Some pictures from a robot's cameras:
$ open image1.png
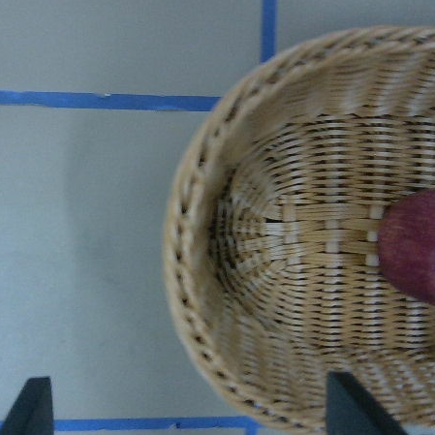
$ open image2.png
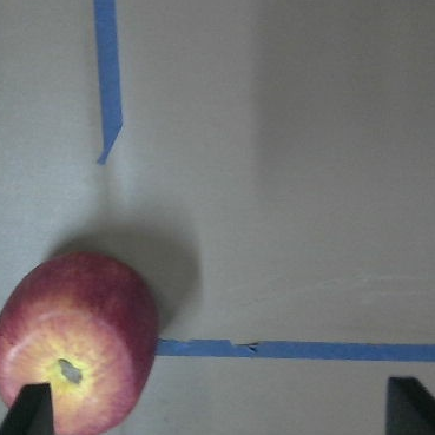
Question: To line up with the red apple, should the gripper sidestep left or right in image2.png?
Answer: left

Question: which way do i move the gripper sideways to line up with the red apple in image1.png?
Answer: right

